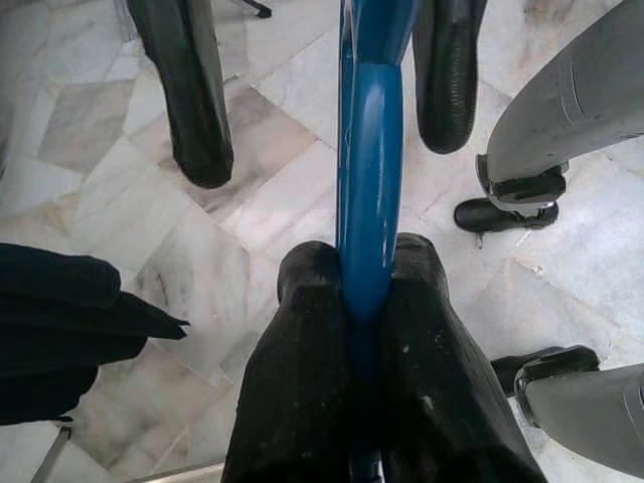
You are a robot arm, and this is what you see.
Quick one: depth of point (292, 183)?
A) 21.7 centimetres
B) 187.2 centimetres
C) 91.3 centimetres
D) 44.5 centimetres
C
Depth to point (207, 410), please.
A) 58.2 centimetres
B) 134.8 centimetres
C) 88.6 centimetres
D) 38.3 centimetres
C
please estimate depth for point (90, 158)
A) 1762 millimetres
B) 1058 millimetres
B
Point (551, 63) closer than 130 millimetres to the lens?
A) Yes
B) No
B
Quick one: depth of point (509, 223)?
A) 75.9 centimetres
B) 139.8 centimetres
A
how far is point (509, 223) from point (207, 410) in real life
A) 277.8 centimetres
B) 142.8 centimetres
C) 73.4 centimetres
C
